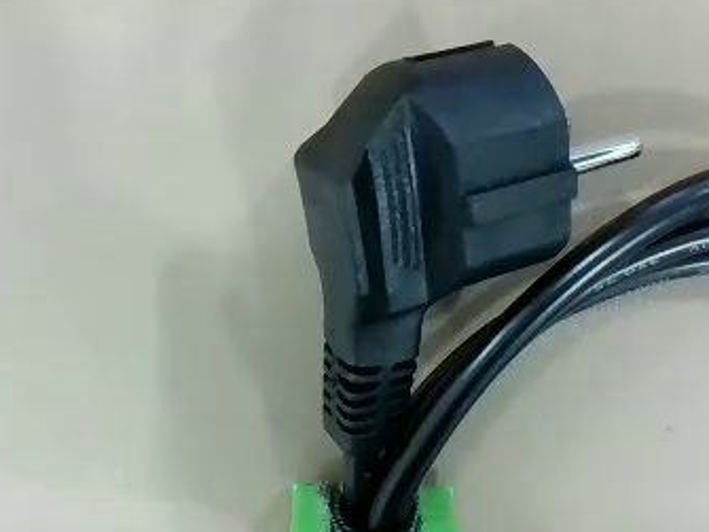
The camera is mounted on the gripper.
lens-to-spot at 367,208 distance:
10.8cm.
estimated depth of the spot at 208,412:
15.1cm.
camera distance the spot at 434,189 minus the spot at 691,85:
-2.4cm.
